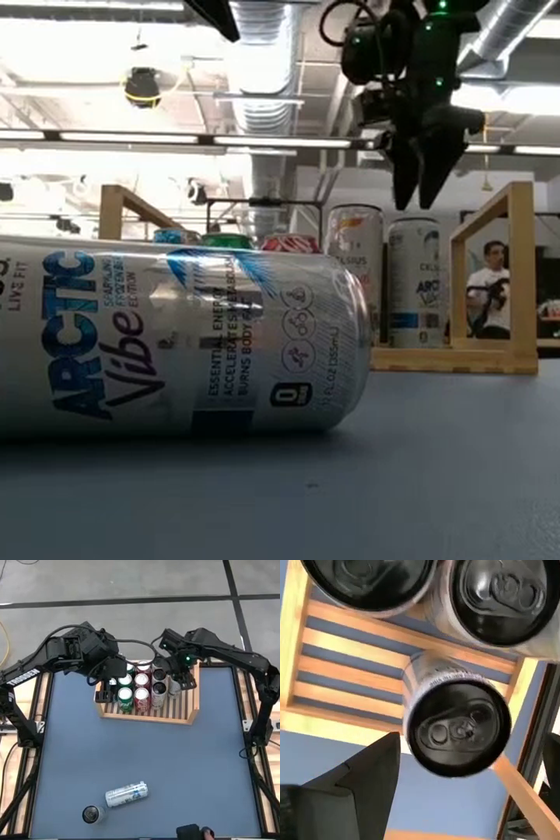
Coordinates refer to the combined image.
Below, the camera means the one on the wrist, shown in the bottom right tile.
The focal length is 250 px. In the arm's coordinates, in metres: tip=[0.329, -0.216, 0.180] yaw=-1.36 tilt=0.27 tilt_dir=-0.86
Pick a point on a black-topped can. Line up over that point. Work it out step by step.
Black-topped can: at (459, 725)
Spot straight below the gripper: (466, 735)
Gap right in the image ≈ -0.004 m
Gap up in the image ≈ 0.005 m
Image right, in the arm's axes = (cos(yaw), sin(yaw)) = (cos(-1.36), sin(-1.36)) = (0.209, -0.978)
Image up, in the arm's axes = (-sin(yaw), cos(yaw)) = (0.978, 0.209)
Move = gap right · image right + gap up · image up = -0.004 · (0.209, -0.978) + 0.005 · (0.978, 0.209) = (0.004, 0.005) m
Target = tip + move = (0.329, -0.216) + (0.004, 0.005) = (0.333, -0.211) m
Distance to move = √(0.004² + 0.005²) = 0.006 m
Lined up before the move (within 0.02 m)? 0.006 < 0.02, so yes
